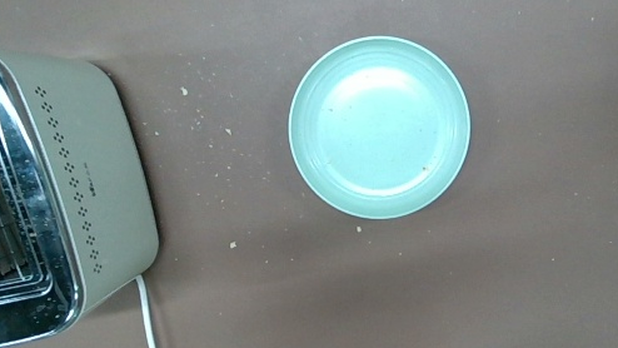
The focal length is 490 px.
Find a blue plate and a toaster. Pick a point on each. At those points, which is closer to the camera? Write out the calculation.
Blue plate: pixel (379, 115), depth ≈ 54.6 cm
Toaster: pixel (59, 224), depth ≈ 39.3 cm
Compare the depths: 39.3 < 54.6
Answer: toaster
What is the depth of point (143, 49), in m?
0.536
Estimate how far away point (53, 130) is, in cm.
40.4
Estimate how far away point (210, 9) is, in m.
0.528
